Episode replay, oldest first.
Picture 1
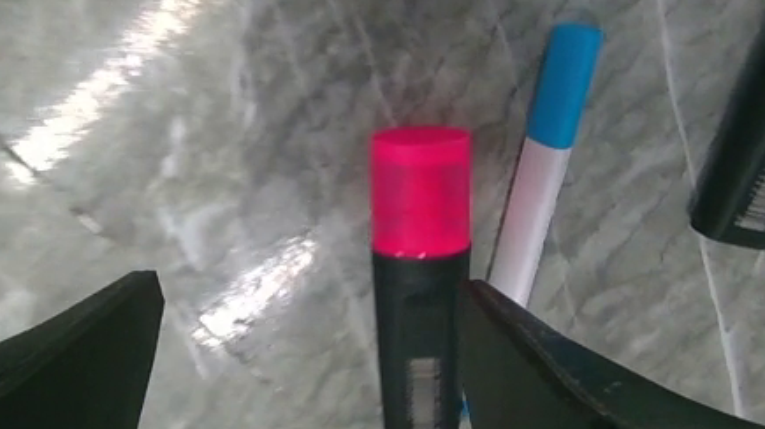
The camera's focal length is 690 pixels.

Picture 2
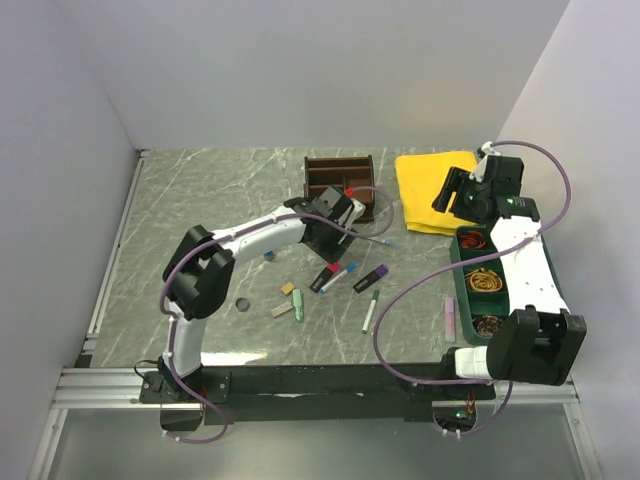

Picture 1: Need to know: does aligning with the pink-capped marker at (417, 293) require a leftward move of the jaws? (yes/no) No.
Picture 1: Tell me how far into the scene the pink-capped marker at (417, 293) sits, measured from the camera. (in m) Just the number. 0.189
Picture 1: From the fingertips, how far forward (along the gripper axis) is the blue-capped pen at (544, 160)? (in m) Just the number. 0.045
